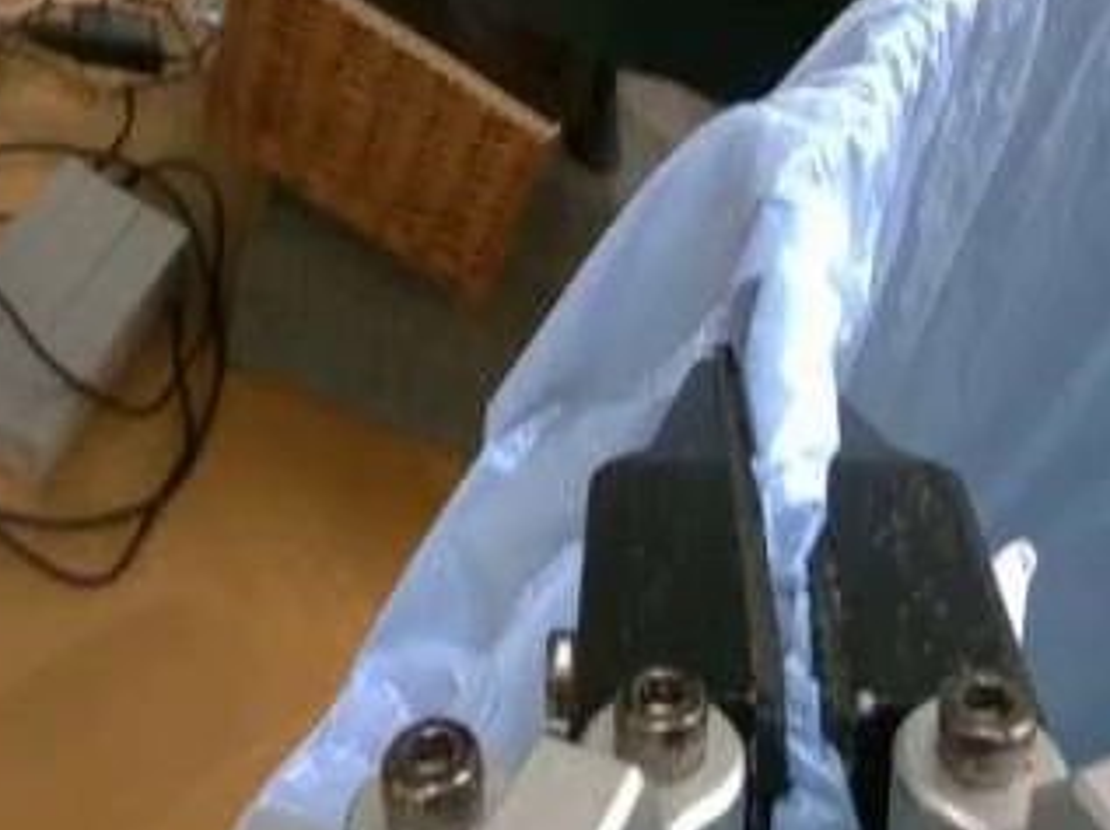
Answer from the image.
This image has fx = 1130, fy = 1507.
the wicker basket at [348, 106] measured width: 17.2 centimeters.
